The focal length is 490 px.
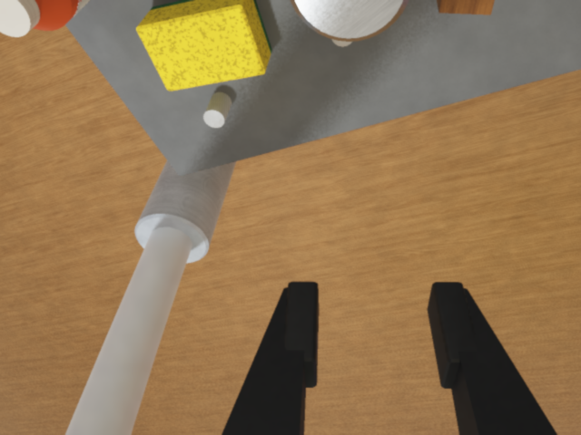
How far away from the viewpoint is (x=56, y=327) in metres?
2.26

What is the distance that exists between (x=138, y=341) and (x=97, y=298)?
1.70 metres

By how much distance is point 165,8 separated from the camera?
408 millimetres

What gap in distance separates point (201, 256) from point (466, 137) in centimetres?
89.4

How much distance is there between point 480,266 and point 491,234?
0.533ft

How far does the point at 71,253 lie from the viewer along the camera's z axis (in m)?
1.84

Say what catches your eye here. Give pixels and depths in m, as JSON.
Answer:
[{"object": "cap", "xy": [217, 110], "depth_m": 0.453}, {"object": "sponge", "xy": [205, 42], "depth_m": 0.394}]

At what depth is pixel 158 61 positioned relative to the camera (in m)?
0.41

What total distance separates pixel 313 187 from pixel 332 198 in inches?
2.74

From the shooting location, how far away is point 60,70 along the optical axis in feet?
4.22

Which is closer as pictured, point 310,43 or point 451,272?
point 310,43

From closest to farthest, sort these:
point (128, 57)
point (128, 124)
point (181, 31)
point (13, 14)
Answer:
point (13, 14) → point (181, 31) → point (128, 57) → point (128, 124)

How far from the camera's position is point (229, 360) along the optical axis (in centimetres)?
229.4

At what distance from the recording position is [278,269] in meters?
1.76

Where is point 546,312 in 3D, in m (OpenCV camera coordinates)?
(0.940, 0.348, 1.751)

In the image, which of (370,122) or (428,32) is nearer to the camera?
(428,32)

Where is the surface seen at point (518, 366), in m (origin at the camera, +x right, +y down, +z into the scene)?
(0.973, 0.636, 2.043)

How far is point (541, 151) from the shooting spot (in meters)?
1.26
